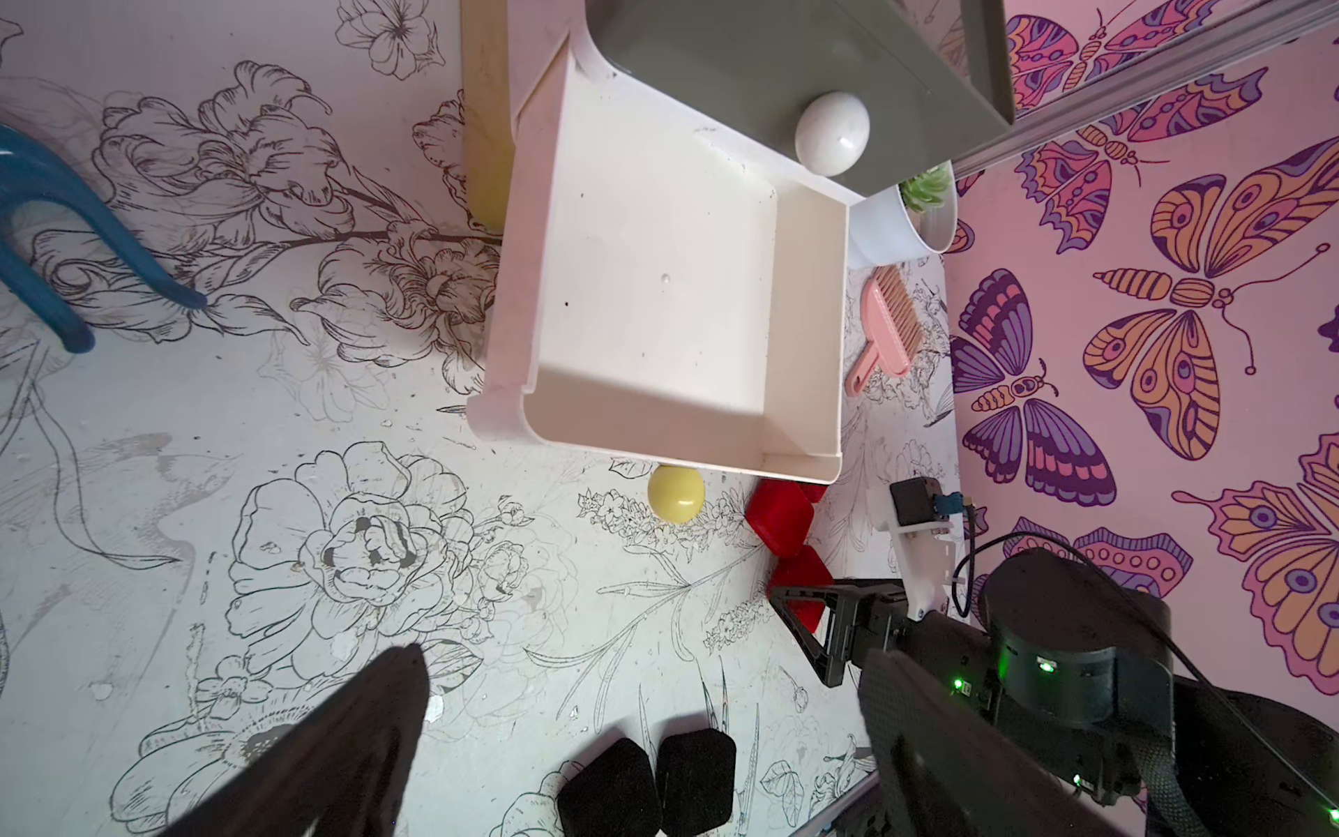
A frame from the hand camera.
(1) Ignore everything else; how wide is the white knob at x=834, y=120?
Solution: 0.03 m
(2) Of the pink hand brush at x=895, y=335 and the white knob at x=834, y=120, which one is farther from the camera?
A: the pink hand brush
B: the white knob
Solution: A
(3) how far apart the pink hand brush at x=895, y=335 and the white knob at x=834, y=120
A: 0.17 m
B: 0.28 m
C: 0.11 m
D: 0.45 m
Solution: D
